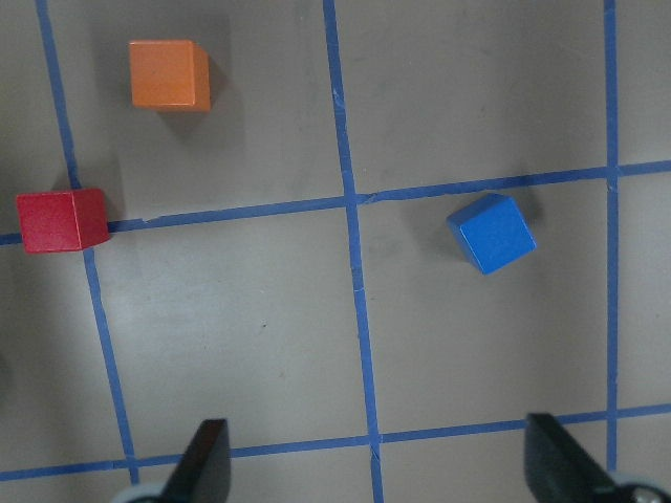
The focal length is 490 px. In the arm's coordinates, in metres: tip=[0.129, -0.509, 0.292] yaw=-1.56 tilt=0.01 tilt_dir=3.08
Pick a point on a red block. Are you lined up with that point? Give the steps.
Red block: pixel (66, 220)
Going straight down, the gripper lands at: (351, 274)
Gap right in the image ≈ -0.231 m
Gap up in the image ≈ 0.059 m
Image right, in the arm's axes = (cos(yaw), sin(yaw)) = (cos(-1.56), sin(-1.56)) = (0.011, -1.000)
Image up, in the arm's axes = (-sin(yaw), cos(yaw)) = (1.000, 0.011)
Move = gap right × image right + gap up × image up = -0.231 × (0.011, -1.000) + 0.059 × (1.000, 0.011) = (0.056, 0.232) m
Target = tip + move = (0.129, -0.509) + (0.056, 0.232) = (0.185, -0.277) m
Length of the move = √(0.056² + 0.232²) = 0.239 m
Lined up (within 0.02 m)? 0.239 ≥ 0.02, so no
